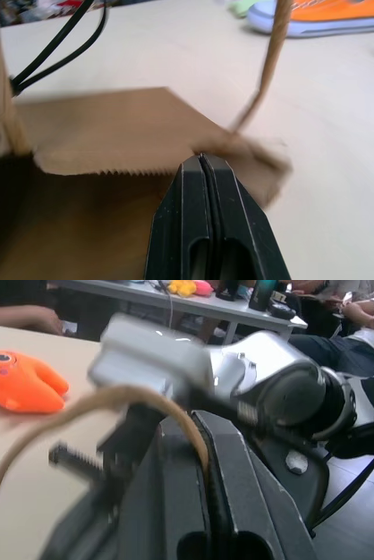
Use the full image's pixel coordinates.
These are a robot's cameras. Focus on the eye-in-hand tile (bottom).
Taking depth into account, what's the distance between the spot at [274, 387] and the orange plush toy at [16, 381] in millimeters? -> I'd say 326 millimeters.
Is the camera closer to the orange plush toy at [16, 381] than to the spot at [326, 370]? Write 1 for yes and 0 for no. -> 0
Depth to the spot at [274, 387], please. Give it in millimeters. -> Approximately 237 millimeters.
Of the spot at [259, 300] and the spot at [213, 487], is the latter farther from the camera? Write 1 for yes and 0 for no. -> 0
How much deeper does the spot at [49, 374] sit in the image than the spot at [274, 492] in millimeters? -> Roughly 400 millimeters farther from the camera.
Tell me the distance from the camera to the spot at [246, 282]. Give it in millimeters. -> Maybe 1252 millimeters.
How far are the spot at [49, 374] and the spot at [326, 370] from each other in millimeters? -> That's roughly 348 millimeters.
